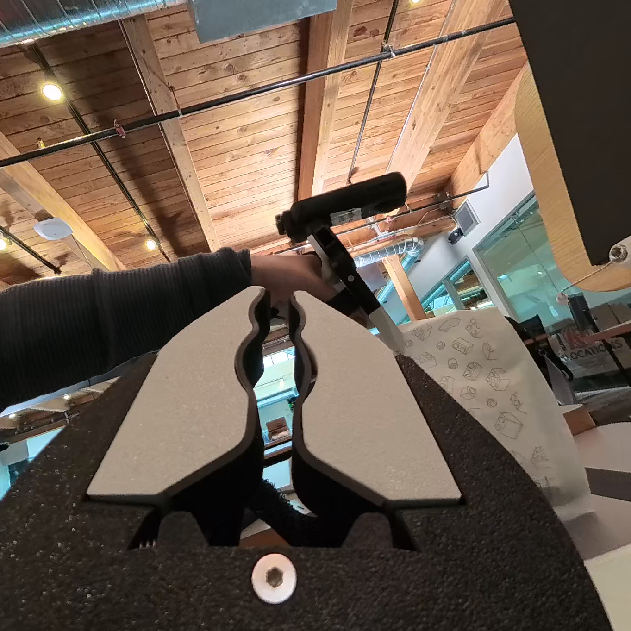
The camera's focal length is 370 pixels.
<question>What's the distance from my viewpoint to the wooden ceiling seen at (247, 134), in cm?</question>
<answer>Roughly 346.1 cm from the viewpoint.</answer>
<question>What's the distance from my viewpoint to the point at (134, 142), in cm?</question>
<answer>Roughly 303.2 cm from the viewpoint.</answer>
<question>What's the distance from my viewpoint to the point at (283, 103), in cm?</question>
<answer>Roughly 331.9 cm from the viewpoint.</answer>
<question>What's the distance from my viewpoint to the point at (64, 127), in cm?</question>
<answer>Roughly 266.2 cm from the viewpoint.</answer>
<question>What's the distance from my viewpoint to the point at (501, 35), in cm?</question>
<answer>Roughly 364.9 cm from the viewpoint.</answer>
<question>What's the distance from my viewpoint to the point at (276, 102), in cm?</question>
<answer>Roughly 328.2 cm from the viewpoint.</answer>
